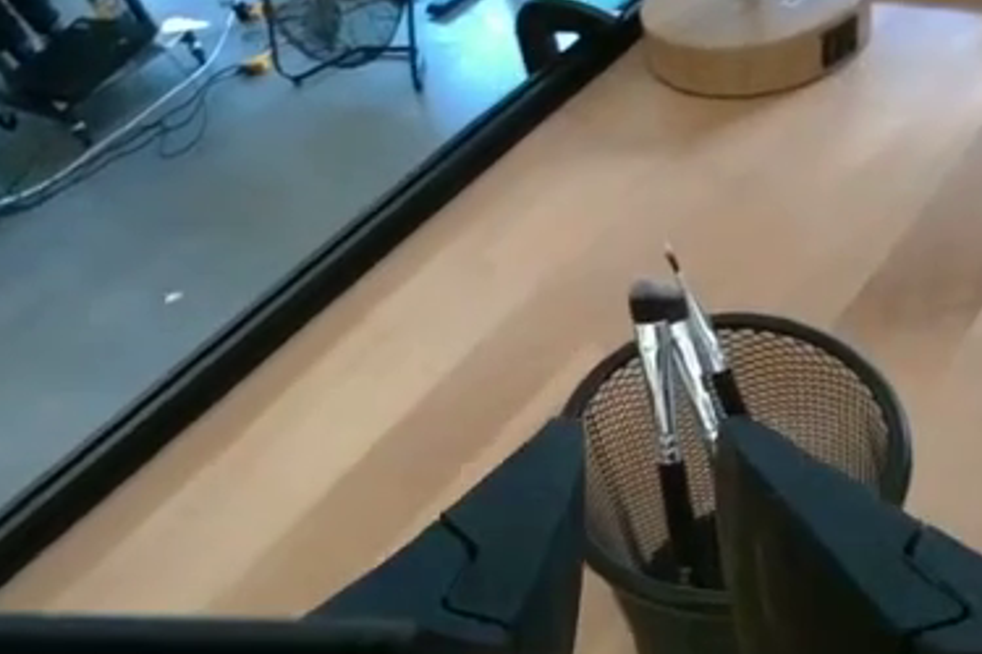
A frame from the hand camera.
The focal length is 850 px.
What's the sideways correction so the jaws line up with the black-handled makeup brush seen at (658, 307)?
2 cm right
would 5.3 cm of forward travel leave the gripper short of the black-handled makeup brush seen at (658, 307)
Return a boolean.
true
